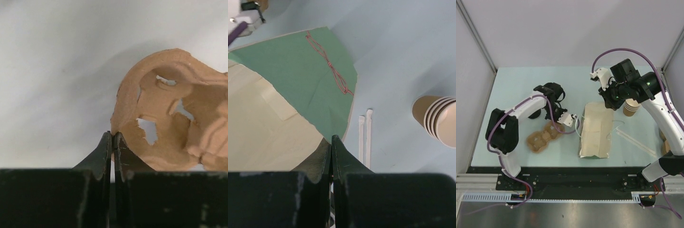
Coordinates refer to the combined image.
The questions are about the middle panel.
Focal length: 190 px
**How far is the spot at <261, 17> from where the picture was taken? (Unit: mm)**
212 millimetres from the camera.

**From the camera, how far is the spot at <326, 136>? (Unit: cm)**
I'd say 12.8 centimetres.

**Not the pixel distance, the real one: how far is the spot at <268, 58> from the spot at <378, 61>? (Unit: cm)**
About 33.2 centimetres apart.

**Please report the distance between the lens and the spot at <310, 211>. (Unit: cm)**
The camera is 4.5 centimetres from the spot at <310, 211>.

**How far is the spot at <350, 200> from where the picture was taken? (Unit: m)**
Approximately 0.032 metres.

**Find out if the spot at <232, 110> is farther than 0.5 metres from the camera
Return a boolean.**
false

